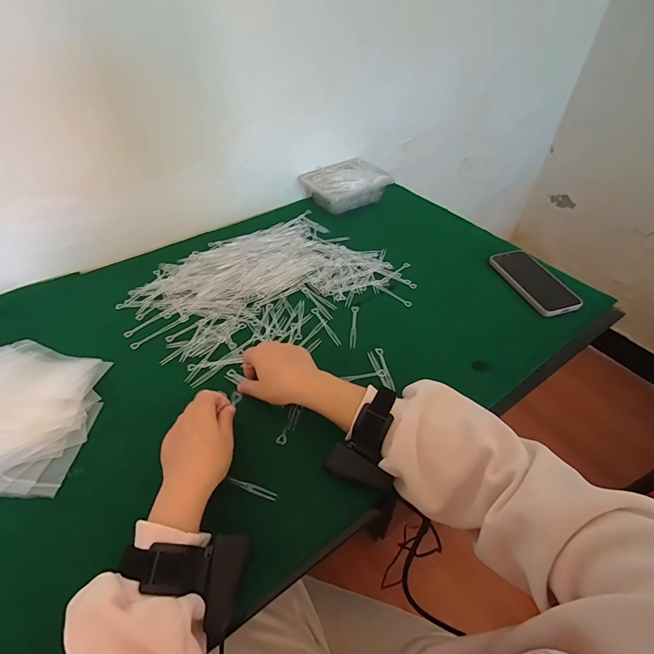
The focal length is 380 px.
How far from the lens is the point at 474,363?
0.535 m

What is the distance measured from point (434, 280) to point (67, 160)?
601 millimetres

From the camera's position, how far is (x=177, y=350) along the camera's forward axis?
0.541m

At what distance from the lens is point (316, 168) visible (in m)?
0.831

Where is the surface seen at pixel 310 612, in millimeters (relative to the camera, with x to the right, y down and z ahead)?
(-23, 383, 504)

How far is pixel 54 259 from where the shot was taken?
0.613 meters

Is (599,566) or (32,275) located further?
(32,275)

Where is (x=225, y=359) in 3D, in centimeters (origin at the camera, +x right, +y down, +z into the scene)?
(-14.4, 4.6, 53.2)

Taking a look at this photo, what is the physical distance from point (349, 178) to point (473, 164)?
2.027 ft

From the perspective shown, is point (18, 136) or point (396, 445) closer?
point (396, 445)

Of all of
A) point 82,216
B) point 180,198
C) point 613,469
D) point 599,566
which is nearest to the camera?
point 599,566

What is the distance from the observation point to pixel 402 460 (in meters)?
0.372

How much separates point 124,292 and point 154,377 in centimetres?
20.0

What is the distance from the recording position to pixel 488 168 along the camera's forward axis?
4.107 feet

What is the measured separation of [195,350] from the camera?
0.541 meters

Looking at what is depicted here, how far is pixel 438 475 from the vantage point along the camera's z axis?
0.369 meters

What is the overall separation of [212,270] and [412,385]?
1.297ft

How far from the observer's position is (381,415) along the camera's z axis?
396 millimetres

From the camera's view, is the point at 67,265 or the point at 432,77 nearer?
the point at 67,265

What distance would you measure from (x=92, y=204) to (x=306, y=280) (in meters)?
0.363

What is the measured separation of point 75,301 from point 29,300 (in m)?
0.071

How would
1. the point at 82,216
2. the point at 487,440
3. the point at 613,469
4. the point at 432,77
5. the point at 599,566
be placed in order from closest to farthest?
the point at 599,566 < the point at 487,440 < the point at 82,216 < the point at 432,77 < the point at 613,469

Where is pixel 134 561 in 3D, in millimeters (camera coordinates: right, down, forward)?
(-160, 194, 311)
